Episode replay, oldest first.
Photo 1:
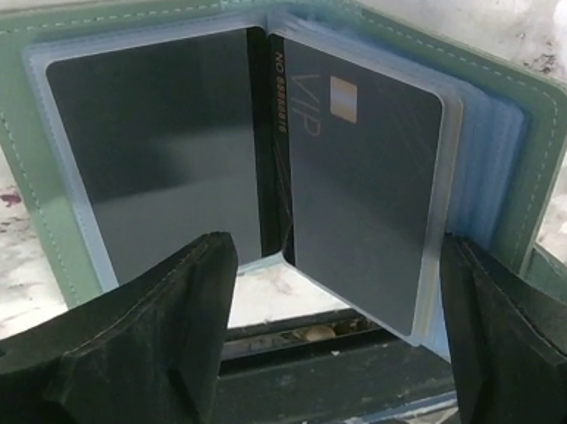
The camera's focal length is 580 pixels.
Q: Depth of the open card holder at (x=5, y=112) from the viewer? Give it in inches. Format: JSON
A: {"answer_in": 5.8}
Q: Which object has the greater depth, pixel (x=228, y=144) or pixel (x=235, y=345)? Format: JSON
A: {"answer": "pixel (x=235, y=345)"}
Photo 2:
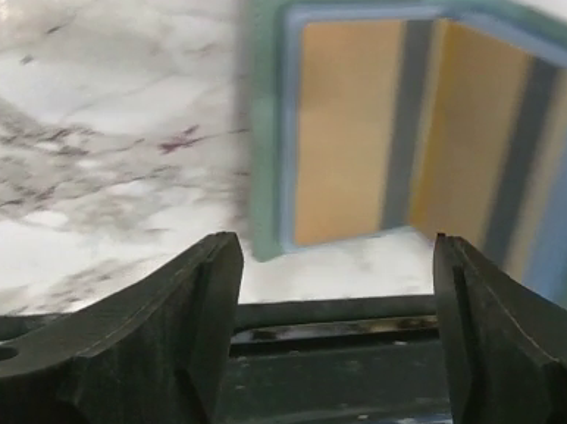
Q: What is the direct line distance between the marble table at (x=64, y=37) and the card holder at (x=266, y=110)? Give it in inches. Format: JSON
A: {"answer_in": 2.6}
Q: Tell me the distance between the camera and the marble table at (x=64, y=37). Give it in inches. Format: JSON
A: {"answer_in": 7.0}
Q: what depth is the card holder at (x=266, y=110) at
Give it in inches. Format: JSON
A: {"answer_in": 8.0}
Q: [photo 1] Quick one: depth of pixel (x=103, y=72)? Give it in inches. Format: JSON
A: {"answer_in": 5.7}
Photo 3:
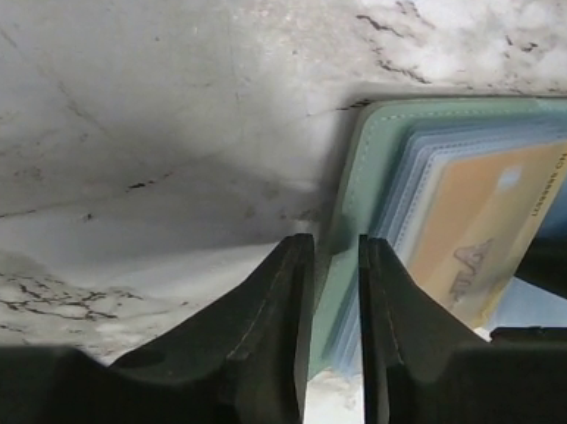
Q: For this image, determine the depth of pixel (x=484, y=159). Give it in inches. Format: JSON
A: {"answer_in": 5.7}
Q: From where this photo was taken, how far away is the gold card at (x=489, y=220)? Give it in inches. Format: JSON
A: {"answer_in": 6.5}
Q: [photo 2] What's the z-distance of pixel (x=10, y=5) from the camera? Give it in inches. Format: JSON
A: {"answer_in": 6.8}
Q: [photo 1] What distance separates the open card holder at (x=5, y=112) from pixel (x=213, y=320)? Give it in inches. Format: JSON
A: {"answer_in": 2.9}
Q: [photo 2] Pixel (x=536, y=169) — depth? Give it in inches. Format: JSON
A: {"answer_in": 6.6}
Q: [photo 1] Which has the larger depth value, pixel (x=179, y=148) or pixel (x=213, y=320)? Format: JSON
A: {"answer": "pixel (x=179, y=148)"}
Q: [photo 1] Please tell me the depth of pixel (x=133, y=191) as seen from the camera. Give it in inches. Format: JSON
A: {"answer_in": 6.6}
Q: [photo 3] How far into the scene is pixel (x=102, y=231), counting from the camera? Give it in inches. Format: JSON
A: {"answer_in": 5.3}
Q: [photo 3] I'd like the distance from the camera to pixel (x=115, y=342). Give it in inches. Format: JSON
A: {"answer_in": 6.3}
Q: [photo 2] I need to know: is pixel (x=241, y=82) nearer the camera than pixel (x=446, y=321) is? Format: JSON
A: {"answer": false}
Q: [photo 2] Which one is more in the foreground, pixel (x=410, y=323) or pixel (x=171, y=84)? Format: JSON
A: {"answer": "pixel (x=171, y=84)"}
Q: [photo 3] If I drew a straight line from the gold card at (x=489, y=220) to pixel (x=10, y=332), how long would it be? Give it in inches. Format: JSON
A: {"answer_in": 5.0}
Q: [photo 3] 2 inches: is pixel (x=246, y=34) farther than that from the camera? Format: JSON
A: {"answer": true}
